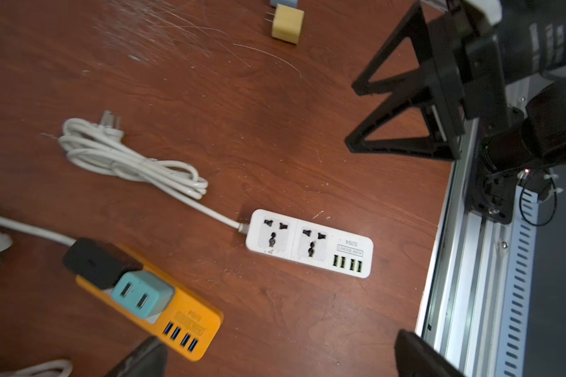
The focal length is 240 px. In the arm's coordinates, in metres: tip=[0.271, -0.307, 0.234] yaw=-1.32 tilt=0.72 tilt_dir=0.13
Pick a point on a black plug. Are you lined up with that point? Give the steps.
Black plug: pixel (99, 261)
Where the gripper would land if lowered vertically: (266, 287)
Gap right in the picture ≈ -0.159 m
Gap up in the picture ≈ 0.029 m
Picture right, in the arm's axes = (cos(yaw), sin(yaw)) = (cos(-1.32), sin(-1.32)) = (0.248, -0.969)
Picture up, in the arm's axes = (-sin(yaw), cos(yaw)) = (0.969, 0.248)
Move = gap right × picture right + gap up × picture up = -0.159 × (0.248, -0.969) + 0.029 × (0.969, 0.248) = (-0.011, 0.161) m
Target = tip + move = (0.271, -0.307) + (-0.011, 0.161) = (0.260, -0.146) m
Distance to move = √((-0.011)² + 0.161²) = 0.161 m
Lined up (within 0.02 m)? 0.161 ≥ 0.02, so no
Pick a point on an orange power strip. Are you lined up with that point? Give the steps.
Orange power strip: pixel (189, 319)
Where the gripper would land if lowered vertically: (266, 287)
Gap right in the picture ≈ -0.087 m
Gap up in the picture ≈ -0.028 m
Picture right, in the arm's axes = (cos(yaw), sin(yaw)) = (cos(-1.32), sin(-1.32)) = (0.248, -0.969)
Picture up, in the arm's axes = (-sin(yaw), cos(yaw)) = (0.969, 0.248)
Move = gap right × picture right + gap up × picture up = -0.087 × (0.248, -0.969) + (-0.028) × (0.969, 0.248) = (-0.049, 0.077) m
Target = tip + move = (0.271, -0.307) + (-0.049, 0.077) = (0.222, -0.230) m
Distance to move = √((-0.049)² + 0.077²) = 0.091 m
Lined up (within 0.02 m)? 0.091 ≥ 0.02, so no
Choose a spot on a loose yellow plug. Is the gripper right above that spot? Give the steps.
Loose yellow plug: pixel (287, 22)
Where the gripper would land if lowered vertically: (266, 287)
Gap right in the picture ≈ 0.025 m
Gap up in the picture ≈ 0.363 m
Picture right, in the arm's axes = (cos(yaw), sin(yaw)) = (cos(-1.32), sin(-1.32)) = (0.248, -0.969)
Picture up, in the arm's axes = (-sin(yaw), cos(yaw)) = (0.969, 0.248)
Move = gap right × picture right + gap up × picture up = 0.025 × (0.248, -0.969) + 0.363 × (0.969, 0.248) = (0.358, 0.066) m
Target = tip + move = (0.271, -0.307) + (0.358, 0.066) = (0.629, -0.241) m
Distance to move = √(0.358² + 0.066²) = 0.364 m
Lined up (within 0.02 m)? 0.364 ≥ 0.02, so no
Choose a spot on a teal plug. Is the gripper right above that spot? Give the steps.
Teal plug: pixel (142, 294)
Where the gripper would land if lowered vertically: (266, 287)
Gap right in the picture ≈ -0.118 m
Gap up in the picture ≈ 0.001 m
Picture right, in the arm's axes = (cos(yaw), sin(yaw)) = (cos(-1.32), sin(-1.32)) = (0.248, -0.969)
Picture up, in the arm's axes = (-sin(yaw), cos(yaw)) = (0.969, 0.248)
Move = gap right × picture right + gap up × picture up = -0.118 × (0.248, -0.969) + 0.001 × (0.969, 0.248) = (-0.028, 0.115) m
Target = tip + move = (0.271, -0.307) + (-0.028, 0.115) = (0.243, -0.192) m
Distance to move = √((-0.028)² + 0.115²) = 0.118 m
Lined up (within 0.02 m)? 0.118 ≥ 0.02, so no
